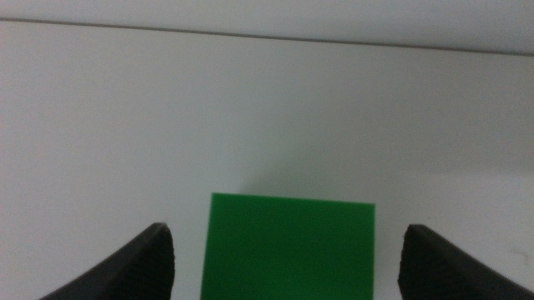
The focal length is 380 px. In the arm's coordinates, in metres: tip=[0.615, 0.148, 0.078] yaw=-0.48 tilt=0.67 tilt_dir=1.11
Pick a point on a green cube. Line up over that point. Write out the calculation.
Green cube: at (289, 247)
Where the gripper would land: (284, 253)
Offset right in the picture ~ 0.001 m
Offset up in the picture ~ 0.002 m
Picture right, in the arm's axes = (cos(yaw), sin(yaw)) = (cos(-0.48), sin(-0.48)) = (0.887, -0.462)
Picture up, in the arm's axes = (-sin(yaw), cos(yaw)) = (0.462, 0.887)
Move = offset right * picture right + offset up * picture up = 0.001 * (0.887, -0.462) + 0.002 * (0.462, 0.887) = (0.002, 0.001) m
New position = tip + move = (0.615, 0.148) + (0.002, 0.001) = (0.617, 0.149) m
Distance to move = sqrt(0.002**2 + 0.001**2) = 0.002 m
Already lined up (within 0.02 m)? 0.002 < 0.02, so yes
